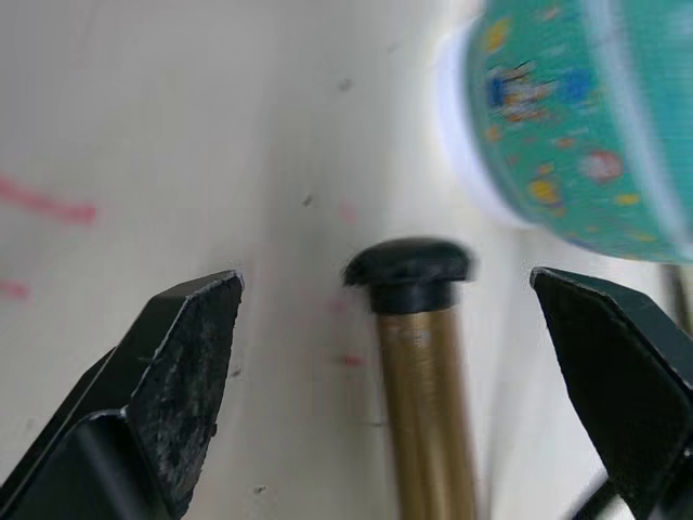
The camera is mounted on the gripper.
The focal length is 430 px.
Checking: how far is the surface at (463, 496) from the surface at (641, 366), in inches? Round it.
4 in

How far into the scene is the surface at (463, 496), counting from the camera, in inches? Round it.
5 in

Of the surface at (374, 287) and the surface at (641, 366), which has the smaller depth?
the surface at (641, 366)

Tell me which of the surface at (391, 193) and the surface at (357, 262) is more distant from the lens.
the surface at (391, 193)

